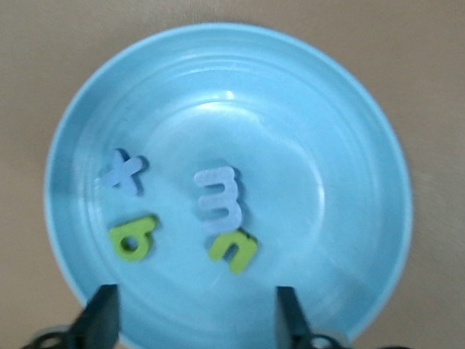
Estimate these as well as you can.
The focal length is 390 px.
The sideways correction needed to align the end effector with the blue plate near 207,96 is 0.3 cm right.
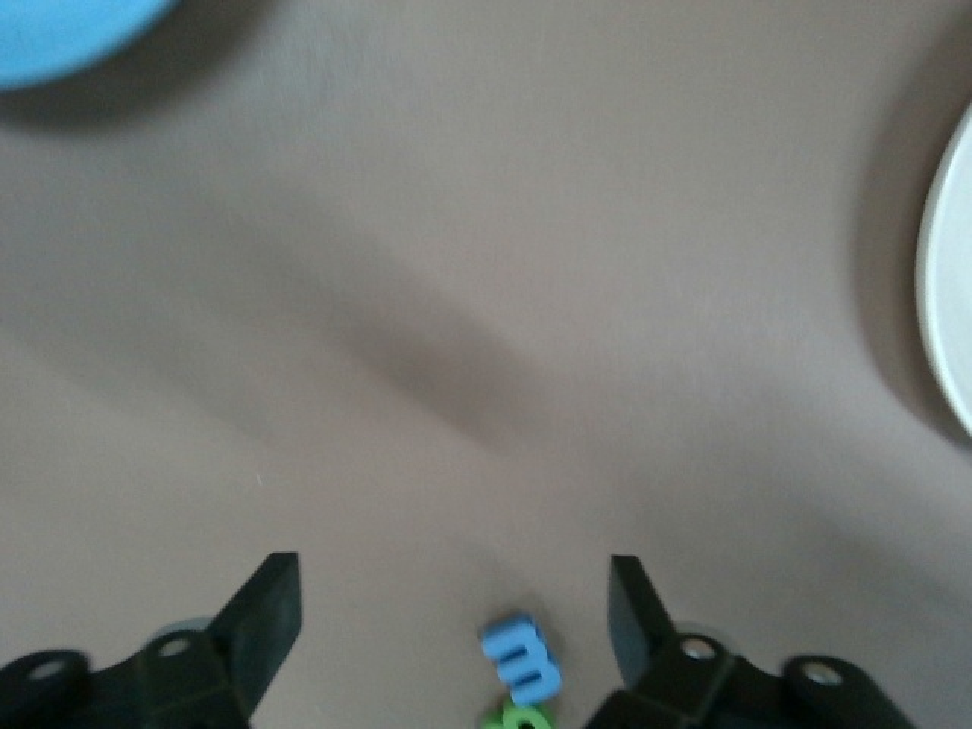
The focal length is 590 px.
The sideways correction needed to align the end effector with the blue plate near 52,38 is 12.6 cm left.
